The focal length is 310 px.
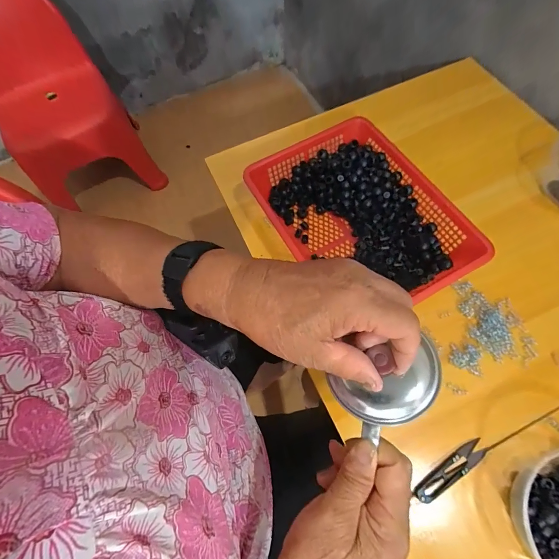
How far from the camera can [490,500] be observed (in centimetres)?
34.9

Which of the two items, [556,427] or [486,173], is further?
[486,173]

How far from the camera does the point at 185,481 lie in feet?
0.74

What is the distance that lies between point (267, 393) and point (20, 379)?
70.5cm

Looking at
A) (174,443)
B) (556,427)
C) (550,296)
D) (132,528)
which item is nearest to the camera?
(132,528)

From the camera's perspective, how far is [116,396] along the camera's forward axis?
0.21m

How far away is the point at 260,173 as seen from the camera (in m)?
0.48

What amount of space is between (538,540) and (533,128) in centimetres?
62.9

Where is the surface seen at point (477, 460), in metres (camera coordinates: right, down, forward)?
(0.232, 0.213, 0.365)

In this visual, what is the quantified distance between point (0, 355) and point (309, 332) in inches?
6.75

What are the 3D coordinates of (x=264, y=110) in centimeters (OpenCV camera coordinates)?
(-7.0, -79.2, 145.4)

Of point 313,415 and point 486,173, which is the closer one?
point 313,415

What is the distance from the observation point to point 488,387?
39.5cm

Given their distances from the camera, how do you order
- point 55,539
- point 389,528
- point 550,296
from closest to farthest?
point 55,539 → point 389,528 → point 550,296

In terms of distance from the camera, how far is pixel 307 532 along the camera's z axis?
20.9cm

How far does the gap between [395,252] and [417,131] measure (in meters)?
0.27

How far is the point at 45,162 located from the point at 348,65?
3.790 feet

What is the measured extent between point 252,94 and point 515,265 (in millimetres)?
1360

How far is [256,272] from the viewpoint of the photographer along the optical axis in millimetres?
216

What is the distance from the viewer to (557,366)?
15.80 inches

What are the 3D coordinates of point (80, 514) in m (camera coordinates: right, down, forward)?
(-0.100, 0.118, 0.157)

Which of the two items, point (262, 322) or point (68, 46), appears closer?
point (262, 322)

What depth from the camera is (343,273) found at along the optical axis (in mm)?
196
